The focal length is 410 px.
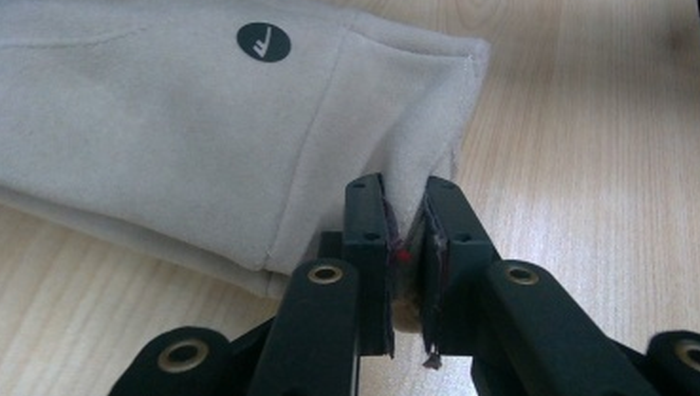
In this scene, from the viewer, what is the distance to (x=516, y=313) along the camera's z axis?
6.2cm

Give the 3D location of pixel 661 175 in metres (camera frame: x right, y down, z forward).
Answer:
(0.138, -0.010, 0.177)

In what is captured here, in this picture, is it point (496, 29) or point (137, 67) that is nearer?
point (137, 67)

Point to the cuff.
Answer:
[433,112]

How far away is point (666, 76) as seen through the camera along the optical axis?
208mm

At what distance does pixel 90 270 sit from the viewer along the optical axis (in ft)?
0.48

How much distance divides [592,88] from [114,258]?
0.23 meters

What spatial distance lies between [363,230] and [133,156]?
104 millimetres

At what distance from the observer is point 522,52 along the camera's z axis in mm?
212

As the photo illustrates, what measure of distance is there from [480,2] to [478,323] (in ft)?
0.69

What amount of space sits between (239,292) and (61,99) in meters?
0.10

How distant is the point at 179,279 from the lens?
0.14 m

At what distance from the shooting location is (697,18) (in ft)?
0.77

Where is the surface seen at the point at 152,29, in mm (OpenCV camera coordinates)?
(-81, -69, 170)

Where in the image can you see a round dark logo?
(264, 42)

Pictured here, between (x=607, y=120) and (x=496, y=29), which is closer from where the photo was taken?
(x=607, y=120)

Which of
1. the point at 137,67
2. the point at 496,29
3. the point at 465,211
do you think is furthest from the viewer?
the point at 496,29

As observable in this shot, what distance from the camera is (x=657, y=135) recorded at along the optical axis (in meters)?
0.19

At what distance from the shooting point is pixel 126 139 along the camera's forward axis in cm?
15.0
